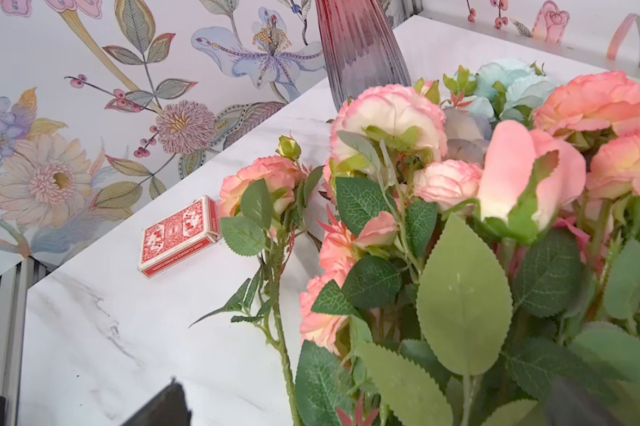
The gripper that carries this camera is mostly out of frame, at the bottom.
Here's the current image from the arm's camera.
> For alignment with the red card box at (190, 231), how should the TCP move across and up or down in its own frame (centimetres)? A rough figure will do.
It's 21 cm left and 13 cm down in the gripper's frame.
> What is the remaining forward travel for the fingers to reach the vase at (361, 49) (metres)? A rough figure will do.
Around 0.36 m to go.
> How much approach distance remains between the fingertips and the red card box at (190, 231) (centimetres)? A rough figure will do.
Around 31 cm to go.
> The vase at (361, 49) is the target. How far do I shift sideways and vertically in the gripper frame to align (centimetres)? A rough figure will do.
The sideways and vertical offset from the gripper's axis to the vase at (361, 49) is 1 cm left and 5 cm up.
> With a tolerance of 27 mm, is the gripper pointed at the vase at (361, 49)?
no
